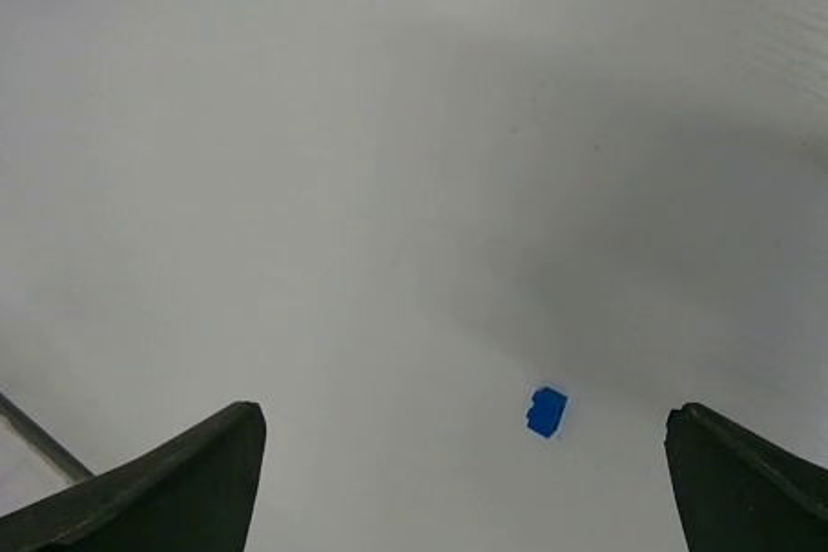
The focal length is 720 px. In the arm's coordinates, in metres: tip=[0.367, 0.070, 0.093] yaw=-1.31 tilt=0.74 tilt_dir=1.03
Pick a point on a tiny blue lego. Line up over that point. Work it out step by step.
Tiny blue lego: at (546, 410)
Where the gripper would land: (642, 284)
Offset right in the image ≈ -0.031 m
Offset up in the image ≈ -0.053 m
Image right, in the arm's axes = (cos(yaw), sin(yaw)) = (cos(-1.31), sin(-1.31)) = (0.258, -0.966)
Image up, in the arm's axes = (-sin(yaw), cos(yaw)) = (0.966, 0.258)
Move = offset right × image right + offset up × image up = -0.031 × (0.258, -0.966) + (-0.053) × (0.966, 0.258) = (-0.059, 0.016) m
Target = tip + move = (0.367, 0.070) + (-0.059, 0.016) = (0.308, 0.086) m
Distance to move = √((-0.059)² + 0.016²) = 0.061 m
Already lined up (within 0.02 m)? 0.061 ≥ 0.02, so no
